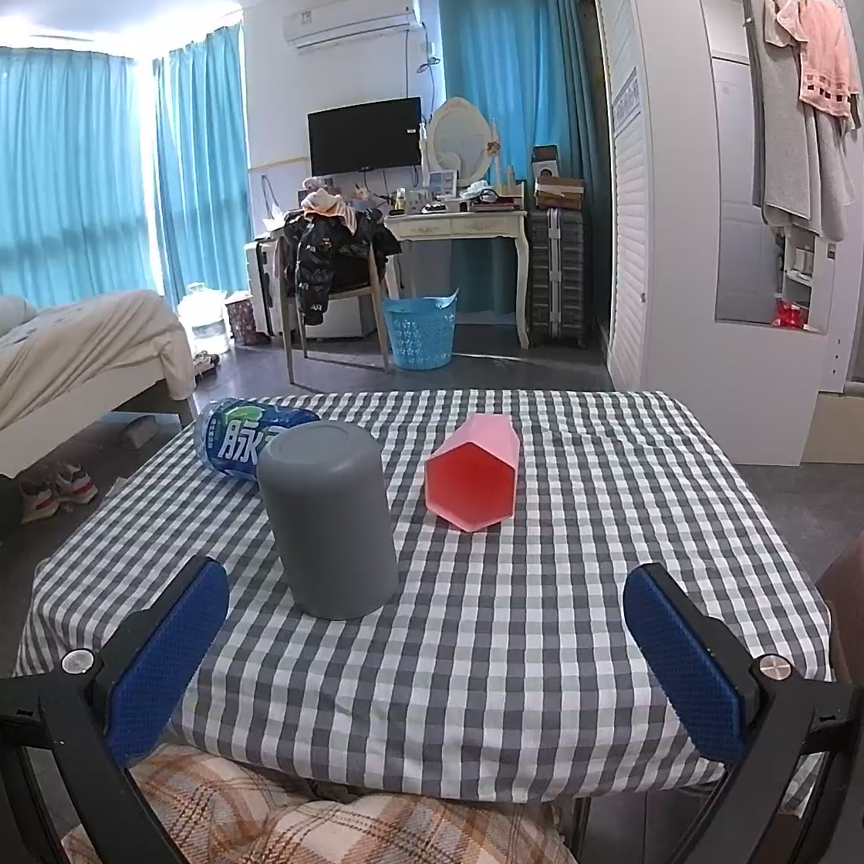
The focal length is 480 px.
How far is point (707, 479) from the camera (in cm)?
36.1
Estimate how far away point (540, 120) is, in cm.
225.9
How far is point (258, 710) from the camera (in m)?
0.205
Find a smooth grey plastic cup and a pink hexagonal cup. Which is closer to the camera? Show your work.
Smooth grey plastic cup: at (318, 472), depth ≈ 23.2 cm
Pink hexagonal cup: at (473, 468), depth ≈ 31.6 cm
Comparison: 23.2 < 31.6
Answer: smooth grey plastic cup
